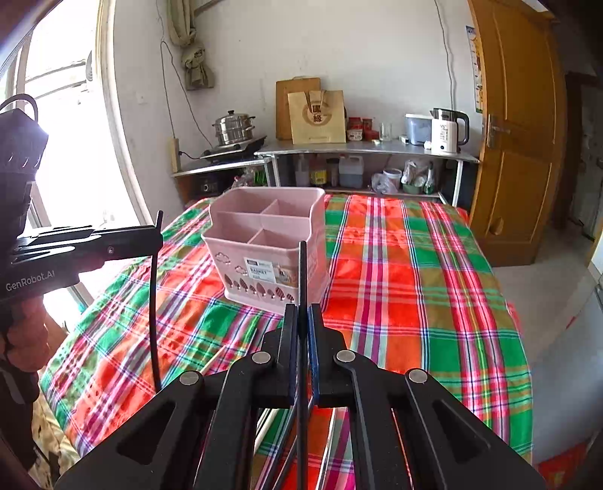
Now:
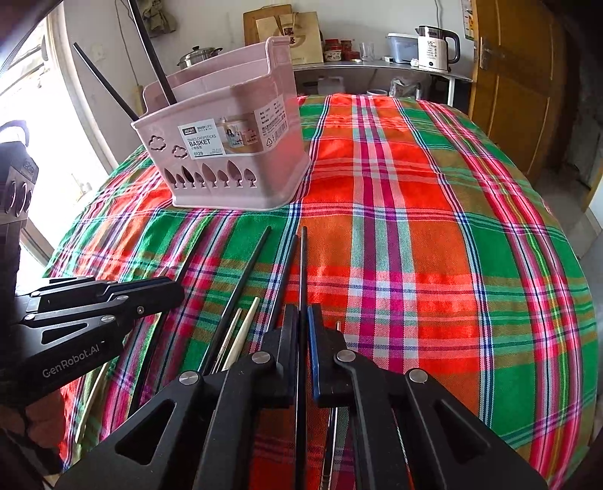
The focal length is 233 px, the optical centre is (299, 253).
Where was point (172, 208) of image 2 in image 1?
[225, 300]
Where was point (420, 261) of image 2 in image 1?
[390, 362]
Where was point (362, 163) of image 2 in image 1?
[366, 285]
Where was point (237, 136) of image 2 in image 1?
[286, 276]
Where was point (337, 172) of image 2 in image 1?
[347, 293]
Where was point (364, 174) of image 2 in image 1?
[365, 296]
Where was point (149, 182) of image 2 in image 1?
[199, 266]
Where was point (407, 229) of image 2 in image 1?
[385, 341]
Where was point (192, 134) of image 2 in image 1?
[254, 265]
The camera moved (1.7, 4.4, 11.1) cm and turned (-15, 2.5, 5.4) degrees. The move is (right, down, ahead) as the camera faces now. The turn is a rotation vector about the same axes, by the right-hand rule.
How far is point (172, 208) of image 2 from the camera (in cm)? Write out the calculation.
Same point in image 1: (225, 300)
Lens distortion: too large to triangulate
Depth ≈ 22.5 cm
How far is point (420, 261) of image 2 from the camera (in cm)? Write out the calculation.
Same point in image 1: (390, 362)
Lens distortion: too large to triangulate
Depth ≈ 13.9 cm
